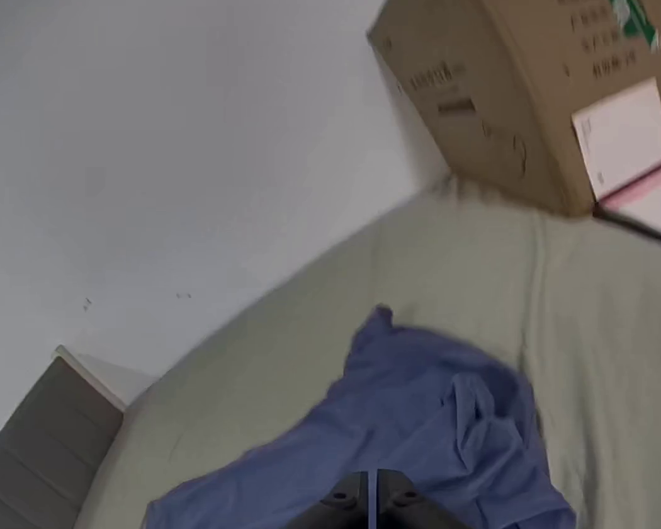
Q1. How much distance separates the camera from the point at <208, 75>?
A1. 36.8 inches

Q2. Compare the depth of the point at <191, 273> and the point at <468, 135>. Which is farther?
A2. the point at <191, 273>

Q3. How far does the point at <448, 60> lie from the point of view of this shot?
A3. 23.3 inches

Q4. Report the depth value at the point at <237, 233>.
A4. 42.9 inches

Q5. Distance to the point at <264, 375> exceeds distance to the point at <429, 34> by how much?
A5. 5.3 inches

